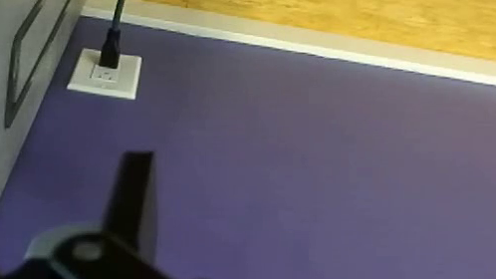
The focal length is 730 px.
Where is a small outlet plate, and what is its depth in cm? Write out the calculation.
Position in the image: (105, 82)
Endpoints: (75, 69), (138, 78)
Span in pixels = sqrt((138 - 75)^2 + (78 - 69)^2) = 64 px
Real span ≈ 7.7 cm
Depth = focal length * real span / span in pixels = 730 * 7.7 / 64 = 87.8 cm
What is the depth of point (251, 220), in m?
0.671
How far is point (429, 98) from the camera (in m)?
1.063
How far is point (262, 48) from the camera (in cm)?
111.2
